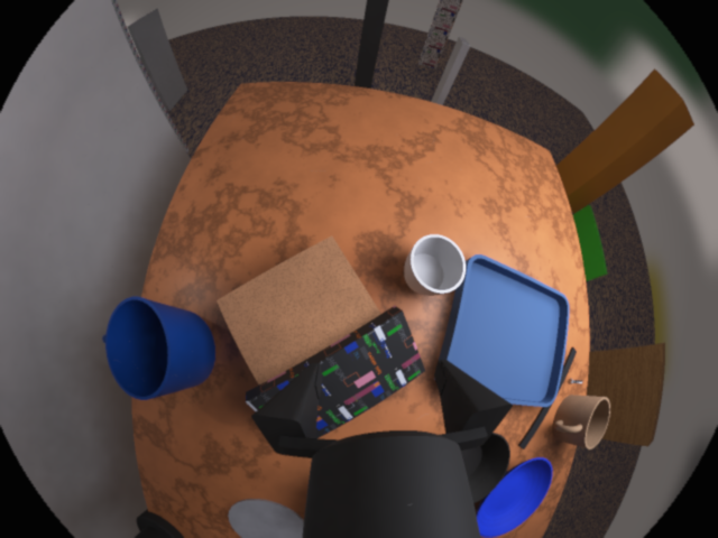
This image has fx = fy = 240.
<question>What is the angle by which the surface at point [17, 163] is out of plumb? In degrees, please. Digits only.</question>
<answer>0</answer>
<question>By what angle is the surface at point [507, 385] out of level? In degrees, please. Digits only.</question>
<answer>0</answer>
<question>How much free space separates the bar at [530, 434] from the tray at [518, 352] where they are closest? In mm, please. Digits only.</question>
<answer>6</answer>
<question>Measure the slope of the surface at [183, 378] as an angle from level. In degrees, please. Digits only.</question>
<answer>89</answer>
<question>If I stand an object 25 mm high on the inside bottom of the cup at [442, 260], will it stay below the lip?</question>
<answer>yes</answer>
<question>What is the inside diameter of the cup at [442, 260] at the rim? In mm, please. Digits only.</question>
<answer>56</answer>
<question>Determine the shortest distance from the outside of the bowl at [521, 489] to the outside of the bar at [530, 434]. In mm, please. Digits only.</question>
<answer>19</answer>
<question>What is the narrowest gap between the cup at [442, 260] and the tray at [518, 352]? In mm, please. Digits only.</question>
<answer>16</answer>
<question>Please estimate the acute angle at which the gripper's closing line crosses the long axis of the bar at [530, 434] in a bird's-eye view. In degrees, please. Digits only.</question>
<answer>46</answer>
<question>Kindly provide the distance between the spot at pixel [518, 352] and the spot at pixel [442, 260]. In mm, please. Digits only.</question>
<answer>166</answer>
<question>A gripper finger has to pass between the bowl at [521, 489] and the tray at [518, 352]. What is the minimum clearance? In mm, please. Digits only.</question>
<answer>75</answer>
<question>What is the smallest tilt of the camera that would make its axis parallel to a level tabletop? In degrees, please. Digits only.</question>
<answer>72</answer>
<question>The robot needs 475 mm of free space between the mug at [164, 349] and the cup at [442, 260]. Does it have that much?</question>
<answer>no</answer>
